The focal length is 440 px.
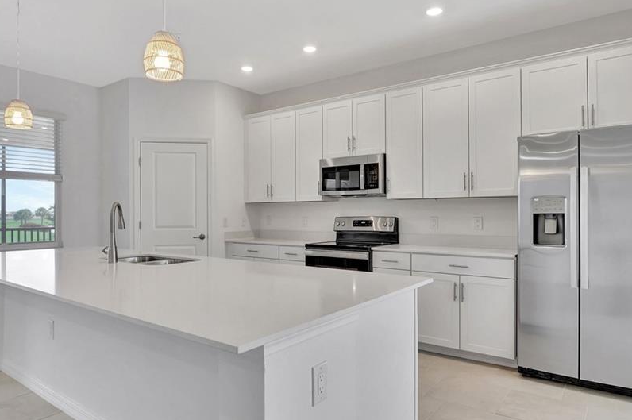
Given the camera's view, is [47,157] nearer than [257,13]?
No

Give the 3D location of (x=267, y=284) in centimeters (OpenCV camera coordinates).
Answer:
(-22, 34, 198)

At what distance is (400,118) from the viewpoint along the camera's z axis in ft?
13.5

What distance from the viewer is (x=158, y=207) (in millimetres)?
4985

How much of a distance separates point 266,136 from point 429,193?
212 centimetres

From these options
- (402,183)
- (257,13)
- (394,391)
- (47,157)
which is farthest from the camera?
(47,157)

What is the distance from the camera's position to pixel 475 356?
3509 millimetres

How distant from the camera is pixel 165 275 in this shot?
226cm

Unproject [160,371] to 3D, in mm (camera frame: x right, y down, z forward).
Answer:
(-689, 715, 1935)

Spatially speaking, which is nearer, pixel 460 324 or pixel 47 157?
pixel 460 324

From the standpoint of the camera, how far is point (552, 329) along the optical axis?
3034mm

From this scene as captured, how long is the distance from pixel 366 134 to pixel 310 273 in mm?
2359

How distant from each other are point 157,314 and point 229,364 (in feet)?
0.97

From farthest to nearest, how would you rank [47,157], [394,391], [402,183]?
[47,157], [402,183], [394,391]

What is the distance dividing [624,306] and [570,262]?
39 centimetres

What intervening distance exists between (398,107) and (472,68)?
2.40 ft

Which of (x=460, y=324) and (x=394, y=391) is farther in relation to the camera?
(x=460, y=324)

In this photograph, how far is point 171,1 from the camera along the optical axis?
3.16 meters

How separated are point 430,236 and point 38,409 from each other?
336 cm

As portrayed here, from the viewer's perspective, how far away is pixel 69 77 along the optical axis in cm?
490

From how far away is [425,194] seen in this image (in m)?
3.99

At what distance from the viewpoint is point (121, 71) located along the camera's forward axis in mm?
4707

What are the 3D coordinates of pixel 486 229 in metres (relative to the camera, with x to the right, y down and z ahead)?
(1.50, 0.18, 3.93)
